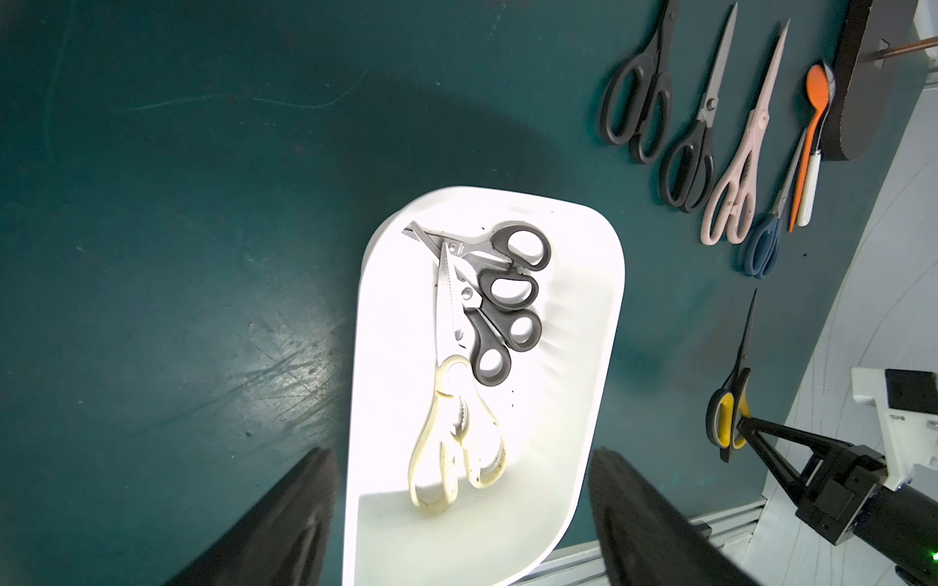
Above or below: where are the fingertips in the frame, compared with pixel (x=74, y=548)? above
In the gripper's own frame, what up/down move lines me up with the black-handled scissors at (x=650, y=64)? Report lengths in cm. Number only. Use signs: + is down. -11.6
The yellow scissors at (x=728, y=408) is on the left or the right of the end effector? right
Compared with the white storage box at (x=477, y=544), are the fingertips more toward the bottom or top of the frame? top
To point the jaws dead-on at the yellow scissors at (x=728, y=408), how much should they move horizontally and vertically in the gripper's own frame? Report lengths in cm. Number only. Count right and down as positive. (28.1, 18.0)
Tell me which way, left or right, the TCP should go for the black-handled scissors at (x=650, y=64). right
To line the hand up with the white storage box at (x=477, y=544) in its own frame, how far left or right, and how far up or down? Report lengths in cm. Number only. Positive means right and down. (0.9, 19.0)
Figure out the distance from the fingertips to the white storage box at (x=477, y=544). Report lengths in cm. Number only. 20.5
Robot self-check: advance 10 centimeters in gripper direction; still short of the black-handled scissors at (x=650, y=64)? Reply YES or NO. YES
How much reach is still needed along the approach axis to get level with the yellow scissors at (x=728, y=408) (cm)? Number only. 19.4
